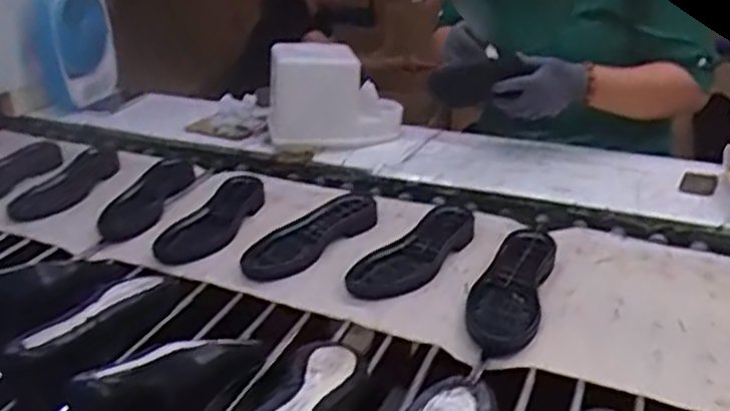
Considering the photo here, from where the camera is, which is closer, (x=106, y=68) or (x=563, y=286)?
(x=563, y=286)

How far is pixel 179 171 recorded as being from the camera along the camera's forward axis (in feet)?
4.460

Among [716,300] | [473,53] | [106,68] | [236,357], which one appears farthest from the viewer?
[106,68]

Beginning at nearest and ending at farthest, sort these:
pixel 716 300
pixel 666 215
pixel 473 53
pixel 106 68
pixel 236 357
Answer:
1. pixel 236 357
2. pixel 716 300
3. pixel 666 215
4. pixel 473 53
5. pixel 106 68

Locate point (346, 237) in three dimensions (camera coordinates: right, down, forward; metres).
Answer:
(-0.029, 0.049, 1.112)

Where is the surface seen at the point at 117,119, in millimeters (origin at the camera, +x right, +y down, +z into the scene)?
(-629, -218, 1829)

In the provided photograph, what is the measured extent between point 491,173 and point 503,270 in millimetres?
331

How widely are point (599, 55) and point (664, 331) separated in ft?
2.167

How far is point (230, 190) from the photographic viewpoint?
1.269 m

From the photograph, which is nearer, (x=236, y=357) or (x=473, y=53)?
(x=236, y=357)

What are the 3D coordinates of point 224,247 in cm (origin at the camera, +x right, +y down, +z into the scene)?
(-21.8, 6.4, 111.3)

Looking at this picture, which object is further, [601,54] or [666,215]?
[601,54]

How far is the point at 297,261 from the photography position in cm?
106.8

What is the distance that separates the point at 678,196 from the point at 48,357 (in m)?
0.949

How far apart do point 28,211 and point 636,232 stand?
108.7cm

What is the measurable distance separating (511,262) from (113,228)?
0.659 meters

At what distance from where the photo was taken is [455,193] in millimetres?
1259

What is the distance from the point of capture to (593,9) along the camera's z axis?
133.6 centimetres

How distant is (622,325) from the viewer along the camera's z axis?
35.22 inches

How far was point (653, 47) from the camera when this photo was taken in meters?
1.394

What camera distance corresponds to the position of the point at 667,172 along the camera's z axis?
1.236m

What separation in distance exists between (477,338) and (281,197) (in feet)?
1.600

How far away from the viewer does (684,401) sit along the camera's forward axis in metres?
0.769
